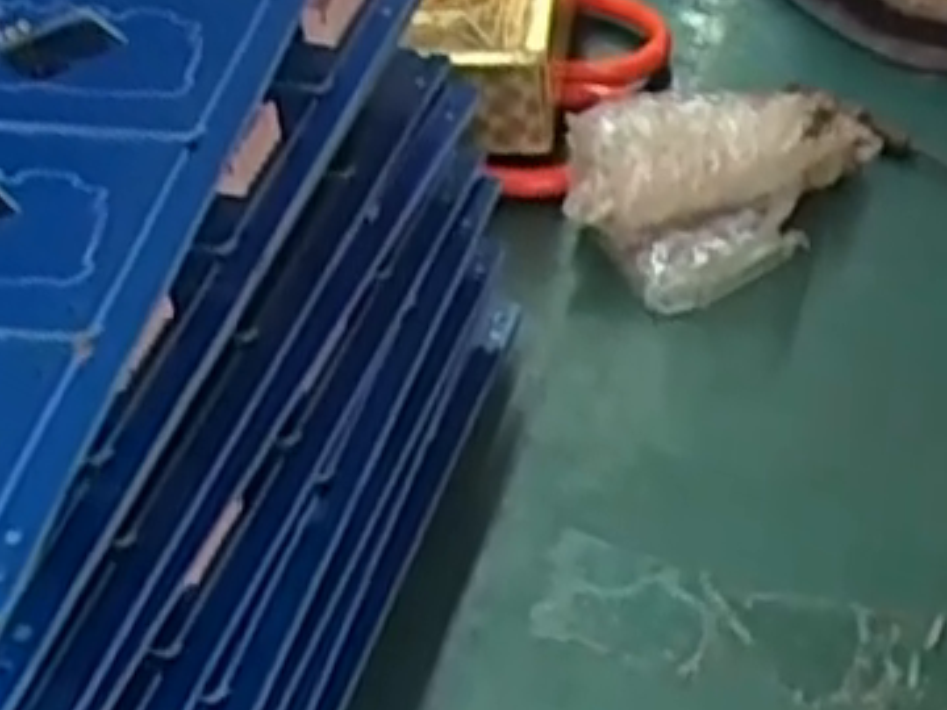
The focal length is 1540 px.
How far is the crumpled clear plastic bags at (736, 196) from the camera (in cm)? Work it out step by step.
Endpoints: (566, 146), (885, 146)
Real size ≈ 7.0 cm
Size in the image = 885 - 566 = 319 px
Depth = focal length × real size / size in the image = 1540 × 7.0 / 319 = 33.8 cm
